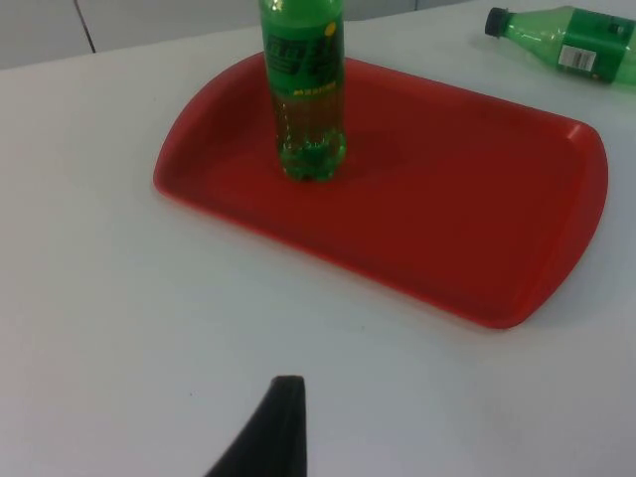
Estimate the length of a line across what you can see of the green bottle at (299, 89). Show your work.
Real size ≈ 5.8 cm
Endpoints: (270, 90), (342, 89)
Apparent size = √((342 - 270)² + (90 - 89)²) = 72 px
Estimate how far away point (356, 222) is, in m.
0.523
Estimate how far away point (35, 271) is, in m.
0.502
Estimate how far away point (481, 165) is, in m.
0.562
